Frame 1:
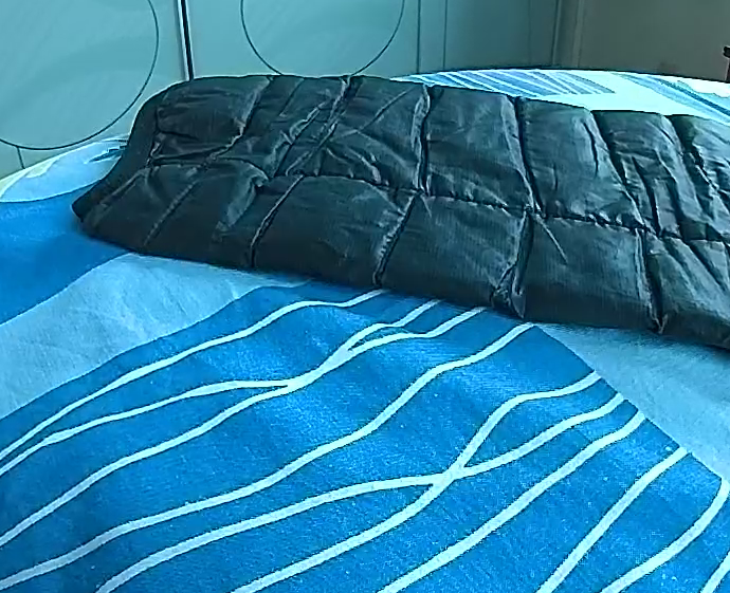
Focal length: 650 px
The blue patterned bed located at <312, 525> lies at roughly 0.112 meters from the camera.
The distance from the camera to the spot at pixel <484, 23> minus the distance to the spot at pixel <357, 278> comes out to 1.816 meters.
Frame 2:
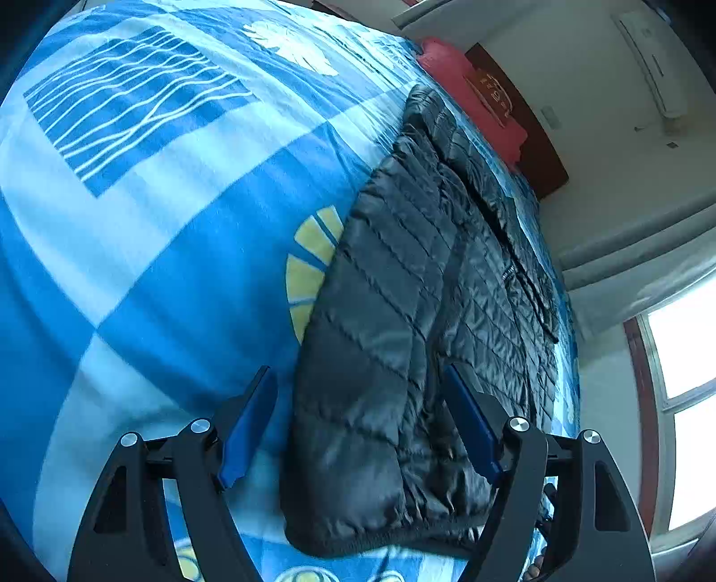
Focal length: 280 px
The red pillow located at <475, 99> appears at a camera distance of 1.036 meters.
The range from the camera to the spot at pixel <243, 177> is 0.136 meters.
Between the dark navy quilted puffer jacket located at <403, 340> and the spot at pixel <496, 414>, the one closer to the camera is the spot at pixel <496, 414>.
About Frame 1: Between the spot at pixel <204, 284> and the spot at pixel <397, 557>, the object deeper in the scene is the spot at pixel <204, 284>.
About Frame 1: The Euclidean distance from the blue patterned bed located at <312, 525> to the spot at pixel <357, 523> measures 0.008 meters.
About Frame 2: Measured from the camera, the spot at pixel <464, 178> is 0.319 meters away.
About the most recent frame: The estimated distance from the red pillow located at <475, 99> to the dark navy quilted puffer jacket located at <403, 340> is 1.481 meters.
